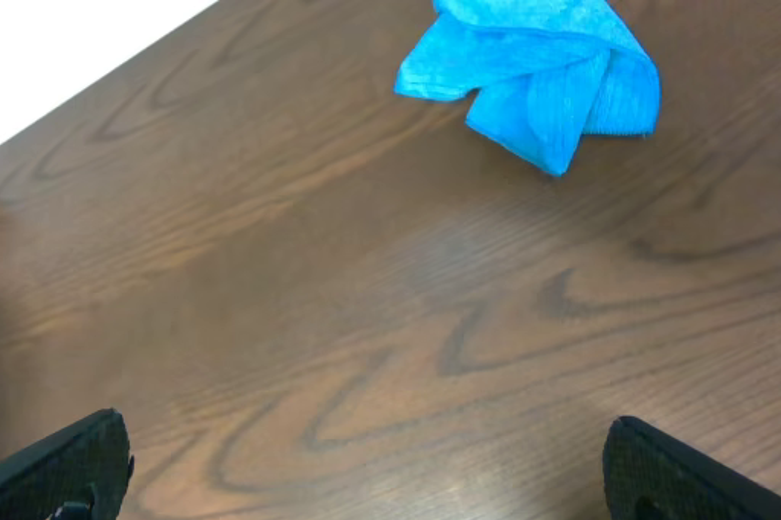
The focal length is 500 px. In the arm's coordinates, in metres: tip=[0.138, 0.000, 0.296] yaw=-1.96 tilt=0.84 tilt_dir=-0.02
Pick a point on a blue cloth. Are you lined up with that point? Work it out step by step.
Blue cloth: pixel (551, 55)
Going straight down, the gripper lands at: (517, 448)
Offset right in the image ≈ 0.061 m
Offset up in the image ≈ 0.317 m
Image right, in the arm's axes = (cos(yaw), sin(yaw)) = (cos(-1.96), sin(-1.96)) = (-0.379, -0.925)
Image up, in the arm's axes = (-sin(yaw), cos(yaw)) = (0.925, -0.379)
Move = offset right × image right + offset up × image up = 0.061 × (-0.379, -0.925) + 0.317 × (0.925, -0.379) = (0.270, -0.177) m
Goal = tip + move = (0.138, 0.000) + (0.270, -0.177) = (0.408, -0.177) m
Distance to move = √(0.270² + (-0.177)²) = 0.323 m
Lined up (within 0.02 m)? 0.323 ≥ 0.02, so no
